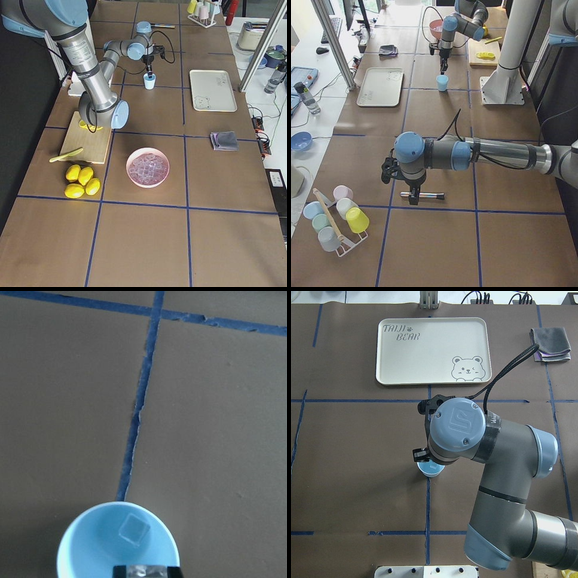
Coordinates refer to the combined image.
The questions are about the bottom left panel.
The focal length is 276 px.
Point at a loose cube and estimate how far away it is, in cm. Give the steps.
Pixel: (133, 531)
Opposite edges: (122, 523), (144, 536)
Size in pixels = sqrt((144 - 122)^2 + (536 - 523)^2) = 26 px
True size ≈ 2.2 cm
Depth = focal length * true size / size in pixels = 276 * 2.2 / 26 = 23.4 cm
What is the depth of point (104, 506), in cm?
19.7
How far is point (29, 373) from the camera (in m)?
0.279
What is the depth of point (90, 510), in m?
0.184
